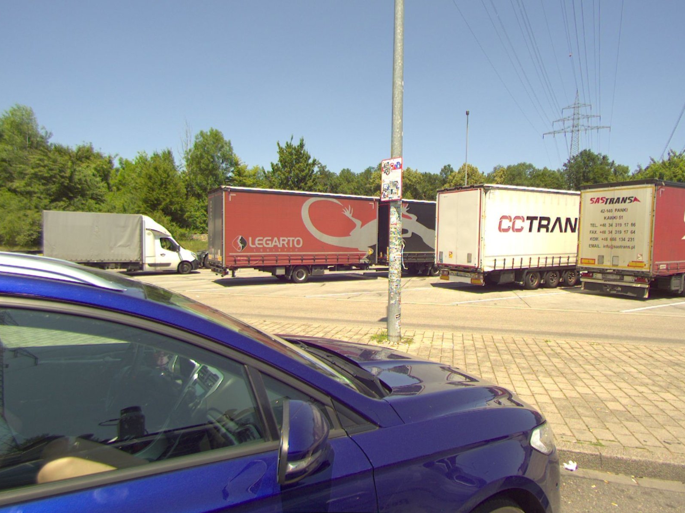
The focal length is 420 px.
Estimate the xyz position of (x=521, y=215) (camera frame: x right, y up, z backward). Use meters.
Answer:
(7.19, 1.59, -17.01)

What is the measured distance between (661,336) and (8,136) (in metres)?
49.8

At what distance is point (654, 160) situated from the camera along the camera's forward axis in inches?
1565

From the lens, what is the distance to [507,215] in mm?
16547

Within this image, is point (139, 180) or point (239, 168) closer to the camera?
point (139, 180)

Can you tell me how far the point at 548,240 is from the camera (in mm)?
17992

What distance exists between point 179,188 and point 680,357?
38369mm

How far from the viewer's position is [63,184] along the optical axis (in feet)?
120

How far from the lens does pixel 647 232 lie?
14.3 m

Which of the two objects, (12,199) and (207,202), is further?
(12,199)

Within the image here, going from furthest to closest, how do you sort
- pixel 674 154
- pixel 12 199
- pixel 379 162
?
1. pixel 674 154
2. pixel 12 199
3. pixel 379 162

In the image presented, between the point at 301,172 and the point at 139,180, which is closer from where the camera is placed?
the point at 139,180

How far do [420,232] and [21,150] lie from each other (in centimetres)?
4157

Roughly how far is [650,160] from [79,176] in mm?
51140

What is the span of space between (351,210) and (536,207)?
320 inches

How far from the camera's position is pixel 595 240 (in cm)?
1580

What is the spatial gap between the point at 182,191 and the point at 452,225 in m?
30.5

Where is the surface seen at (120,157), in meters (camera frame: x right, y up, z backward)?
(-23.40, 10.01, -44.29)

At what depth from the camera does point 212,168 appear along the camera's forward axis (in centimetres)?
4040

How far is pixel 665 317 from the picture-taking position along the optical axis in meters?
10.5

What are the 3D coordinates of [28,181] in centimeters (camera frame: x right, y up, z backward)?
(-2692, 624, -3600)

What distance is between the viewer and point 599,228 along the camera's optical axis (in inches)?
615

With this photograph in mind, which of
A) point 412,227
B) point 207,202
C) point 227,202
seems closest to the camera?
point 227,202
